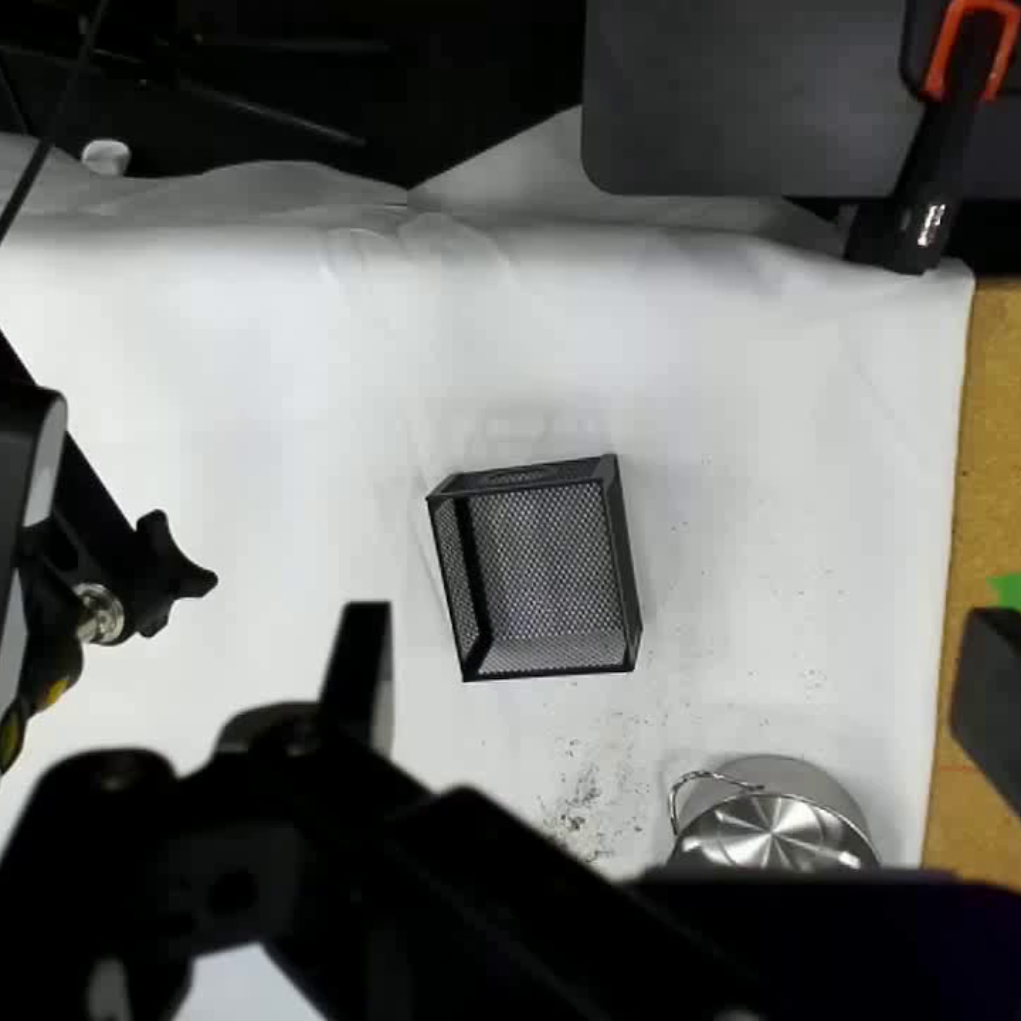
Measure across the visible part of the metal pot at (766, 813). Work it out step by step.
Real size: about 11.4 cm
Opposite edges: (670, 813), (862, 813)
Size in pixels = 862 - 670 = 192 px
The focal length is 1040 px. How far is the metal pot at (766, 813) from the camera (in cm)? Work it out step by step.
Depth = focal length * real size / size in pixels = 1040 * 11.4 / 192 = 61.8 cm
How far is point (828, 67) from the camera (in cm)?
47.8
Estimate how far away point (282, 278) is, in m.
0.63
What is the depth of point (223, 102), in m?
1.38
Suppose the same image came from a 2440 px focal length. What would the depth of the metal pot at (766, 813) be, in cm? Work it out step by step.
Depth = focal length * real size / size in pixels = 2440 * 11.4 / 192 = 144.9 cm
